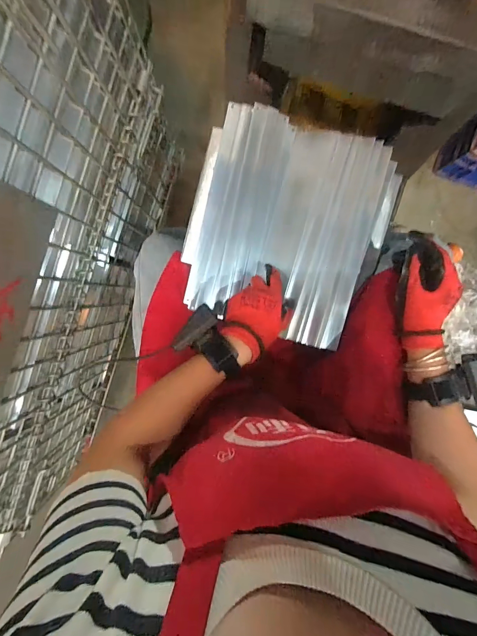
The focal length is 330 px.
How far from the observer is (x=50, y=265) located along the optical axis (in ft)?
1.66

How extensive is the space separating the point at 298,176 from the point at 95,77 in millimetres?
322

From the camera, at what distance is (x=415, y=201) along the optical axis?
110.5 cm

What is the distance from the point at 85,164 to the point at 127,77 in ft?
0.54

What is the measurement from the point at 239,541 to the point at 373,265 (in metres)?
0.47

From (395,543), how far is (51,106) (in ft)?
1.81

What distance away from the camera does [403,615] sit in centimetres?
18.7

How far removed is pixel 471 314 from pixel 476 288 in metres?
0.09

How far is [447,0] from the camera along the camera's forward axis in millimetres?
397

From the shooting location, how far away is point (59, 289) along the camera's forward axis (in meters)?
0.56

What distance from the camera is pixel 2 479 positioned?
0.60 m

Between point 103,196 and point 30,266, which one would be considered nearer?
point 30,266

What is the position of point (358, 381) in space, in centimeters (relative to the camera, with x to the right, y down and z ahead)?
(17.3, 9.1, 47.6)

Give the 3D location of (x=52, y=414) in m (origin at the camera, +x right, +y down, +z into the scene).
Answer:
(-0.393, 0.203, 0.700)

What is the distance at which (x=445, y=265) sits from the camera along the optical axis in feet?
1.32

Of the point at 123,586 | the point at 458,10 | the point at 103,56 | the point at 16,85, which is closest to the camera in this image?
the point at 123,586

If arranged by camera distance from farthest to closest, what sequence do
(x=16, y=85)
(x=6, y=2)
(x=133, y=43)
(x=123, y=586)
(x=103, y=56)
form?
1. (x=133, y=43)
2. (x=103, y=56)
3. (x=16, y=85)
4. (x=6, y=2)
5. (x=123, y=586)

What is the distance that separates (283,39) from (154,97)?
30.4cm

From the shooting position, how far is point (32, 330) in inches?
20.48

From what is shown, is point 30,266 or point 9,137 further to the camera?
point 30,266

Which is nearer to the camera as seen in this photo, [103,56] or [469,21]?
[469,21]

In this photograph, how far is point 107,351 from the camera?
902 mm

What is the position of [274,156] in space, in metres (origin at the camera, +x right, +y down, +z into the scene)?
(0.058, -0.261, 0.534)
